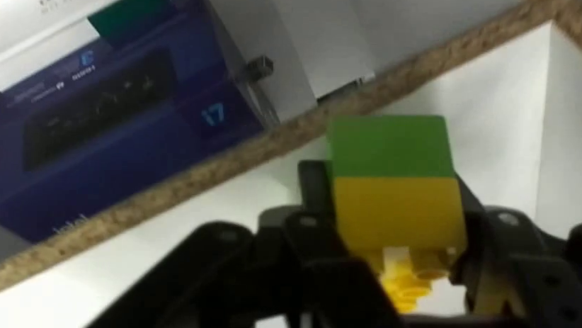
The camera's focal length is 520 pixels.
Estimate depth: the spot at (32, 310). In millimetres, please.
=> 197
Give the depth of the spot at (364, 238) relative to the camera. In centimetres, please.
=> 13.6
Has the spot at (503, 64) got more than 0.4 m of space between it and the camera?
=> No
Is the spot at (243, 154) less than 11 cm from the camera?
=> No
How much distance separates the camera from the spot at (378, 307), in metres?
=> 0.090
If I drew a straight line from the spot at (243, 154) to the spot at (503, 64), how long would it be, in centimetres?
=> 9.2
